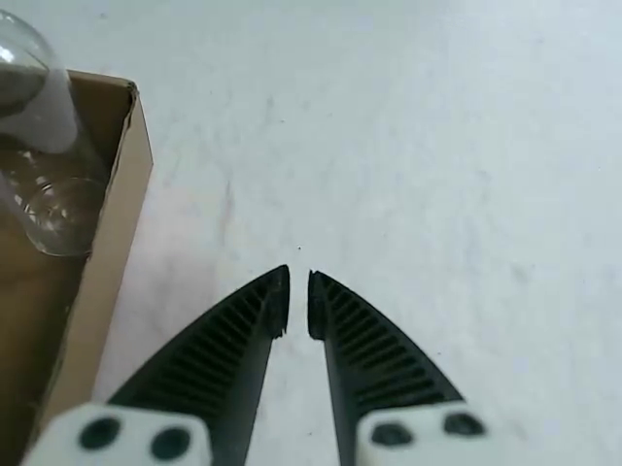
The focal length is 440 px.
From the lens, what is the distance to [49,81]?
118 millimetres

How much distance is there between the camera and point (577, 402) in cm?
19.7

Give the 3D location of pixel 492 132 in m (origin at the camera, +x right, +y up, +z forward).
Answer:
(0.107, 0.064, 0.277)

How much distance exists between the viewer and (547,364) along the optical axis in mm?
204

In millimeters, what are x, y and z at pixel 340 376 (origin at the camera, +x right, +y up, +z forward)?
(4, -30, 92)

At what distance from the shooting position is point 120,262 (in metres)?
0.177

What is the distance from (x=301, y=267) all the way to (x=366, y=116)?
0.110 meters

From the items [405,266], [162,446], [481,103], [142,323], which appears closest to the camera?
[162,446]

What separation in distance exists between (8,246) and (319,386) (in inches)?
5.59

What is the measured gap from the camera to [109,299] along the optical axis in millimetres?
168

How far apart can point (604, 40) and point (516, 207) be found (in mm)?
220

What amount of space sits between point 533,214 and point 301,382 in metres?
0.162

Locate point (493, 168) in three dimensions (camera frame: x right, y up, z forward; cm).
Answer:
(10.2, 3.9, 26.2)

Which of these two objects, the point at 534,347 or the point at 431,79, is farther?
the point at 431,79

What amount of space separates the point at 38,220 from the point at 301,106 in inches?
5.82

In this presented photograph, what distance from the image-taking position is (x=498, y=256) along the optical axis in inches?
9.04

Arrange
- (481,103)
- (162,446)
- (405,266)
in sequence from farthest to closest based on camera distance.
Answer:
(481,103)
(405,266)
(162,446)

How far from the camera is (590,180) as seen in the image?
0.891 ft

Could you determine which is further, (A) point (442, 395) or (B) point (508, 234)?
(B) point (508, 234)

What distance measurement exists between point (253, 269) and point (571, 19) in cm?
35.2

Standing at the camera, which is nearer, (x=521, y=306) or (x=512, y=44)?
(x=521, y=306)

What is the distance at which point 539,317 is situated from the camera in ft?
0.708

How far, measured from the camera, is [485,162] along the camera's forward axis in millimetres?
263
